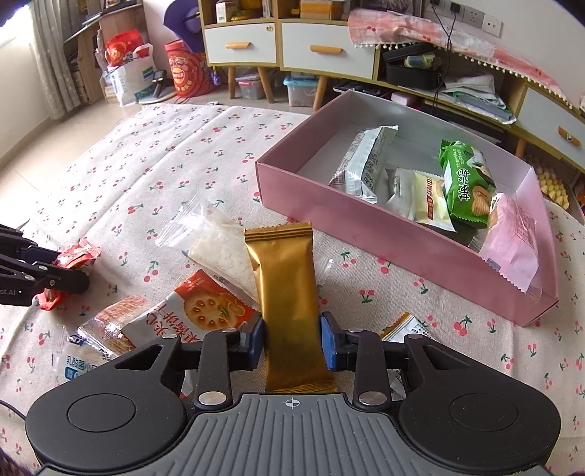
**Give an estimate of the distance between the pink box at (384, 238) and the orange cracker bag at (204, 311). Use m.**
The 3D distance between the pink box at (384, 238) and the orange cracker bag at (204, 311) comes to 0.126 meters.

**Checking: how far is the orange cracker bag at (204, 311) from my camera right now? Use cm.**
The distance between the lens and the orange cracker bag at (204, 311) is 15.2 centimeters.

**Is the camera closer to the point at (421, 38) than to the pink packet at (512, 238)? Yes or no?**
No

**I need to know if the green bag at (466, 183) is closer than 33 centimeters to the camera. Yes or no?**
Yes

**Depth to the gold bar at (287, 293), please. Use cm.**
The z-distance from the camera to the gold bar at (287, 293) is 13.6 centimeters.

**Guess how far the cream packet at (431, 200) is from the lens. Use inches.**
The cream packet at (431, 200) sits 8.4 inches from the camera.

